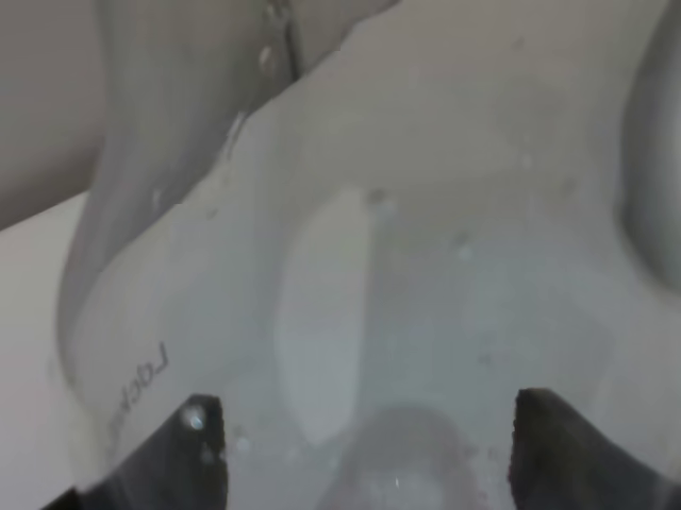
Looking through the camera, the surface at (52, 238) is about 0.240 meters away.
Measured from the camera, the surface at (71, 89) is 0.277 meters away.
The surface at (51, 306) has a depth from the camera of 0.226 meters.
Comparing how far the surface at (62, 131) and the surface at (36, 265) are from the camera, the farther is the surface at (62, 131).
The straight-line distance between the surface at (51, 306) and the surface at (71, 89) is 0.102 meters.
